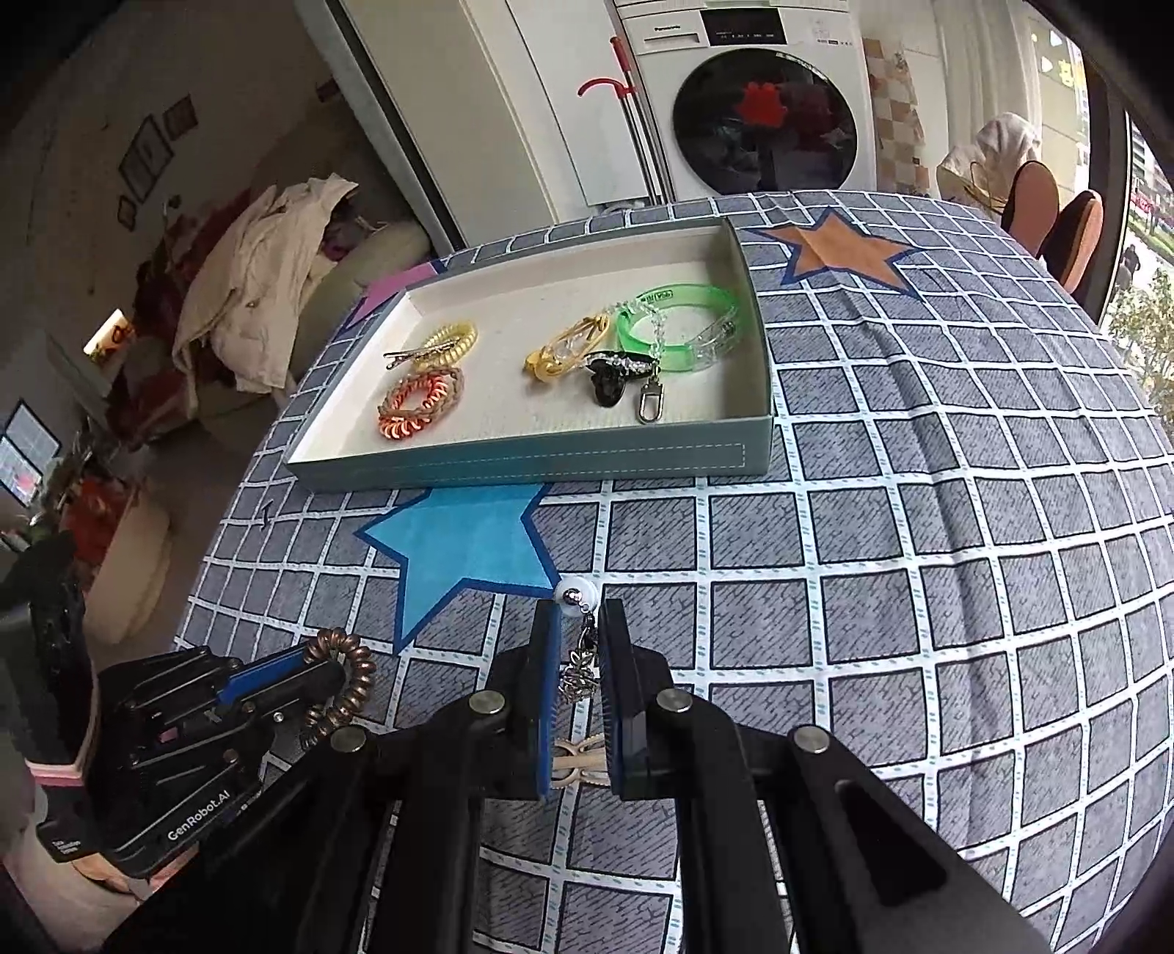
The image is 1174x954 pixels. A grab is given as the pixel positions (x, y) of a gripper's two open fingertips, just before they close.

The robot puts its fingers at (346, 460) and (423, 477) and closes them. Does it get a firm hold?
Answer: No

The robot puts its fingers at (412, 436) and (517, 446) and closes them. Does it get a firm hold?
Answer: No

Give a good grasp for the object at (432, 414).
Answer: [[373, 432], [473, 406]]

